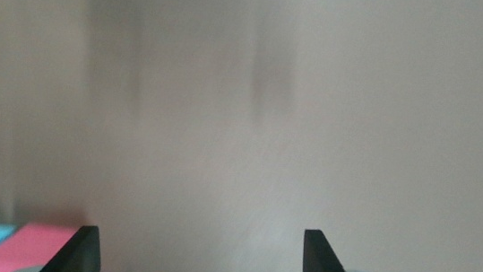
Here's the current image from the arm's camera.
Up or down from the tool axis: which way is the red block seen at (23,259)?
Move the gripper down.
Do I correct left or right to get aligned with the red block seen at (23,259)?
My answer: left.
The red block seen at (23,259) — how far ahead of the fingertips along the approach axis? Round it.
Around 8 centimetres to go.
